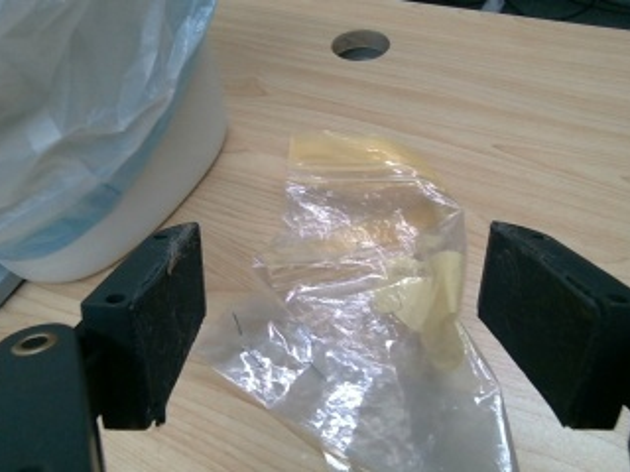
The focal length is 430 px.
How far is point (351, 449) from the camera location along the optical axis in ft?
0.589

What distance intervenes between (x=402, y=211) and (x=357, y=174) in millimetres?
33

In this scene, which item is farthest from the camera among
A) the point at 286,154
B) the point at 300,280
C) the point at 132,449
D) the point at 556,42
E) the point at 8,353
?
the point at 556,42

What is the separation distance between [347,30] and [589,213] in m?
0.253

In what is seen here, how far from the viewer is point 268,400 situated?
0.194 m

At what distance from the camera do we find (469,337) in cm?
20.2

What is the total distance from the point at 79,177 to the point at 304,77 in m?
0.212

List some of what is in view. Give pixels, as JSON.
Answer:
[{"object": "crumpled clear plastic bag", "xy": [365, 286]}]

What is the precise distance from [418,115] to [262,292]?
6.78 inches

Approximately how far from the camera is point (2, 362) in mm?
60

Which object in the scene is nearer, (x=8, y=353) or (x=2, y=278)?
(x=8, y=353)

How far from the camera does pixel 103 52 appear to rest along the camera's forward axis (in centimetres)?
16.2

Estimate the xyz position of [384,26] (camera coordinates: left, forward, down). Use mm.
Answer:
(-62, 381, -187)

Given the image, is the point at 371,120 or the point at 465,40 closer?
the point at 371,120

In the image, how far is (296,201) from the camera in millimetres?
252

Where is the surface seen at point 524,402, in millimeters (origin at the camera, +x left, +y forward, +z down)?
(-92, 187, 73)

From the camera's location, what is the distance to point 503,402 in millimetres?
188

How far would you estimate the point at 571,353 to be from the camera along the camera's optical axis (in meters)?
0.072
